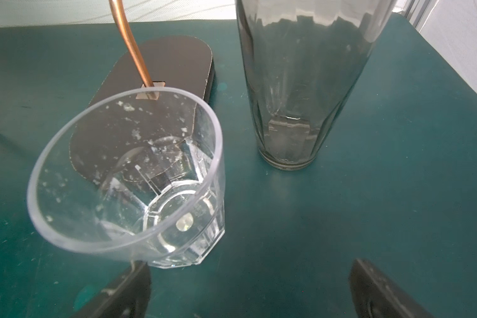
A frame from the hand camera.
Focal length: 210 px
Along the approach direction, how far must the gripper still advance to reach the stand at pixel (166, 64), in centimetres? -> 21.8 centimetres.
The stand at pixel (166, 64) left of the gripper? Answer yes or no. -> Yes.
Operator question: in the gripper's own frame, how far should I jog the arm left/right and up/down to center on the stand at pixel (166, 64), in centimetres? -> Left: 10.1 centimetres; up: 6.5 centimetres.
